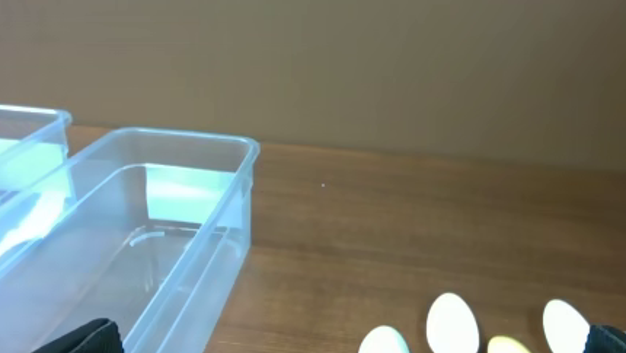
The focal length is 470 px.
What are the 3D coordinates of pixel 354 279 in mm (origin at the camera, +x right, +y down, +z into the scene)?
(35, 86, 396)

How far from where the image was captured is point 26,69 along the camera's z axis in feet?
2.157

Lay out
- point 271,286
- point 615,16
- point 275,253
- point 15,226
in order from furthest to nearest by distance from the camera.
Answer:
point 615,16
point 275,253
point 271,286
point 15,226

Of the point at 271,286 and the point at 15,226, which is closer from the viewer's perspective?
the point at 15,226

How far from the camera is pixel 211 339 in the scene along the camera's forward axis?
33.6cm

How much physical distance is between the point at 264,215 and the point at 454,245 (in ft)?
0.623

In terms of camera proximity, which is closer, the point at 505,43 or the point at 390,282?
the point at 390,282

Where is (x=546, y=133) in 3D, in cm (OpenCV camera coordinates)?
(30.1, -5.5, 58.3)

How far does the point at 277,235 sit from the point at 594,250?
308 millimetres

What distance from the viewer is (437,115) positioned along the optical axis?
59.6 centimetres

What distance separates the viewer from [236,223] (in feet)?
1.207

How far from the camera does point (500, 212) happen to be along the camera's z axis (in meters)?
0.498

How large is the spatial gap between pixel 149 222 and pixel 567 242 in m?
0.403

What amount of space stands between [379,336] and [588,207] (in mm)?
328

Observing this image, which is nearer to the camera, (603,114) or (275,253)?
(275,253)

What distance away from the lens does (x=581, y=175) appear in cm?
58.0

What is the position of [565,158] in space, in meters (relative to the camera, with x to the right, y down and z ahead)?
(0.333, -0.024, 0.594)

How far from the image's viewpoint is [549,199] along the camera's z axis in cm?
52.4

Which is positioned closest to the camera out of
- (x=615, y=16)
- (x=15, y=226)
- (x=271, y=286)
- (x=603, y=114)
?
(x=15, y=226)

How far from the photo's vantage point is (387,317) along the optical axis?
35.8 cm

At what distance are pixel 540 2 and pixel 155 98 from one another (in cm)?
49.6

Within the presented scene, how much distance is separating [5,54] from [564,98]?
725mm

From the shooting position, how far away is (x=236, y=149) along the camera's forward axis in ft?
1.311
